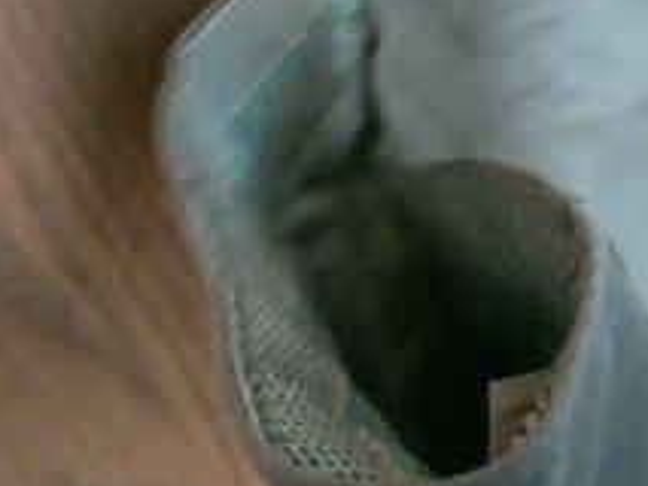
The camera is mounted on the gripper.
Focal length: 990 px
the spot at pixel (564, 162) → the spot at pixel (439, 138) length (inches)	2.0
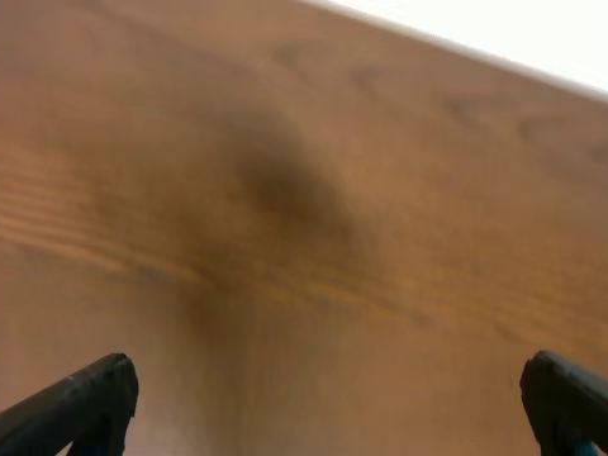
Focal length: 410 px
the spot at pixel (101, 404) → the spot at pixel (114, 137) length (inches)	12.2
